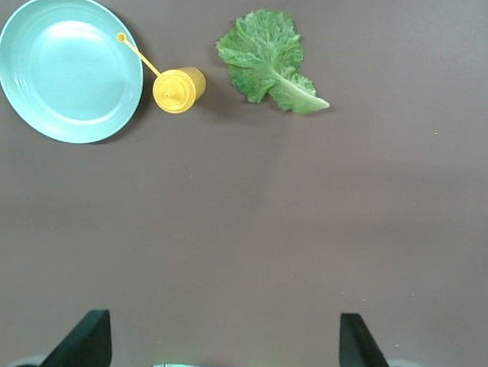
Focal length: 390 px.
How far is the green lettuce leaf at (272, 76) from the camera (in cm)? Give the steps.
True size ≈ 14.2 cm
Opposite edges: (246, 14), (287, 111)
Apparent size = √((287 - 246)² + (111 - 14)²) = 105 px
Distance from the camera = focal length × true size / apparent size = 390 × 14.2 / 105 = 52.7 cm
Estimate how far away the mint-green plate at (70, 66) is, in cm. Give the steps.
True size ≈ 19.8 cm
Opposite edges: (21, 117), (119, 19)
Apparent size = √((119 - 21)² + (117 - 19)²) = 139 px
Distance from the camera = focal length × true size / apparent size = 390 × 19.8 / 139 = 55.6 cm
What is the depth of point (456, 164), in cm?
61.0
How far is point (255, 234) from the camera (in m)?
0.638
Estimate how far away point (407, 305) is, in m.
0.681
